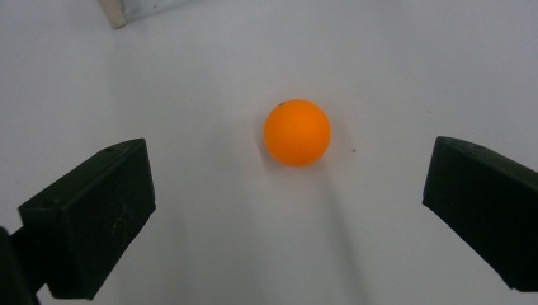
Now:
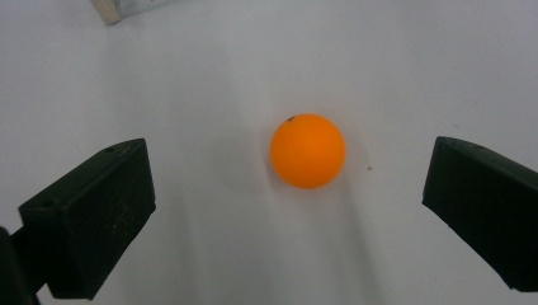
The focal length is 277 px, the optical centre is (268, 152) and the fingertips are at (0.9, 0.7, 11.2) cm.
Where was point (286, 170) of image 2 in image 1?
[278, 151]
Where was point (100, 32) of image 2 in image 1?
[107, 35]
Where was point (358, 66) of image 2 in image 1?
[340, 60]
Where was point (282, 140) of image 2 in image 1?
[274, 123]
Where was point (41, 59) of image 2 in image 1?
[49, 60]
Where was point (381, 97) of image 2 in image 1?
[362, 87]
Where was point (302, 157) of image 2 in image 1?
[292, 136]
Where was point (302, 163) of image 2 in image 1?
[292, 141]
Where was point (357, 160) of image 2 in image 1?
[342, 142]
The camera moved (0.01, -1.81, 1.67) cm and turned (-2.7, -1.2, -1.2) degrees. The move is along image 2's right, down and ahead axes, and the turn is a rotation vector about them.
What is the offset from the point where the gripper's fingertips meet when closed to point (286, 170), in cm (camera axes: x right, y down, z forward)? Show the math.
Same point in image 1: (278, 151)
Lens distortion: small
Corrected for the turn = (278, 151) rotated by (2.7, 1.2, 1.2) degrees = (284, 138)
Parallax in y = 138 - 170 = -32 px
Pixels from centre = 138 - 152 = -14 px
Depth = (focal length * move down - pixels from centre * move ahead) / parallax = (277 * (-1.81) - (-14) * 1.67) / (-32) = (-501.37 - (-23.38)) / (-32) = -477.99 / (-32) = 14.9 cm
Right of the camera = (x - centre x) * depth / focal length = (286 - 268) * 14.9 / 277 = 1.0 cm
Down from the camera = (y - centre y) * depth / focal length = (170 - 152) * 14.9 / 277 = 1.0 cm
From the fingertips = (right, down, depth) - fingertips = (1.0, 1.0, 14.9) - (0.9, 0.7, 11.2) = (0.1, 0.3, 3.7) cm
Is that point where the fingertips would close? no
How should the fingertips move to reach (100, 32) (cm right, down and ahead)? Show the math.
Same point in image 1: (107, 35)
Lens distortion: small
Corrected for the turn = (107, 35) rotated by (2.7, 1.2, 1.2) degrees = (114, 17)
Parallax in y = 17 - 32 = -15 px
Pixels from centre = 17 - 152 = -135 px
Depth = (focal length * move down - pixels from centre * move ahead) / parallax = (277 * (-1.81) - (-135) * 1.67) / (-15) = (-501.37 - (-225.45)) / (-15) = -275.92 / (-15) = 18.4 cm
Right of the camera ~ -11.3 cm
Down from the camera ~ -8.1 cm
From the fingertips = (right, down, depth) - fingertips = (-11.3, -8.1, 18.4) - (0.9, 0.7, 11.2) = (-12.2, -8.8, 7.2) cm
Is that point where the fingertips would close? no
